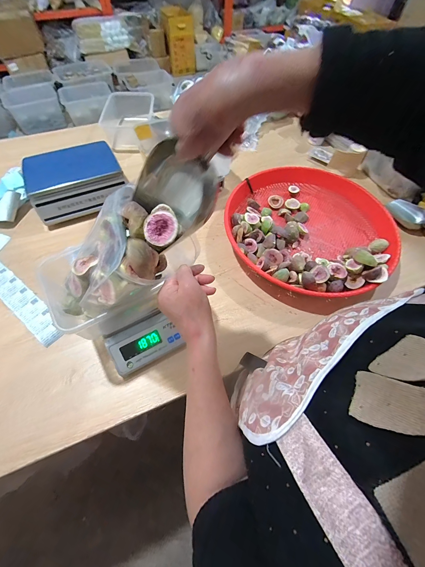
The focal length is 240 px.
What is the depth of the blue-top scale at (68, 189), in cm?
78.8
